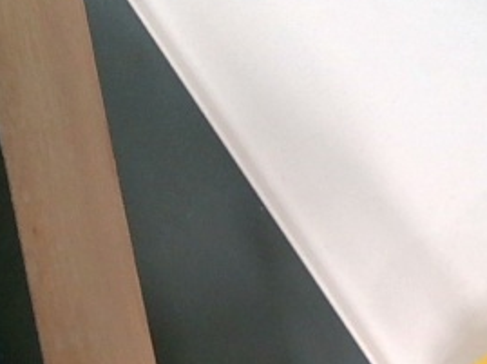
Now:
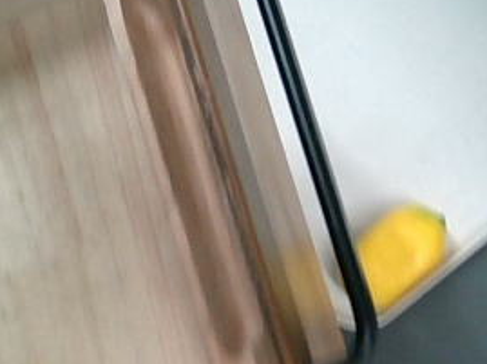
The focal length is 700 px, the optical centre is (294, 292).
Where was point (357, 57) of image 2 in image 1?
out of view
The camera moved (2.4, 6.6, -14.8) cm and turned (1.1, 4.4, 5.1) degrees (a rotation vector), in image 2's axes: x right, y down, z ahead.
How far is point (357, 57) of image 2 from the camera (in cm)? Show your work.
Match in image 1: out of view, so can't triangulate
Depth ≈ 50.5 cm
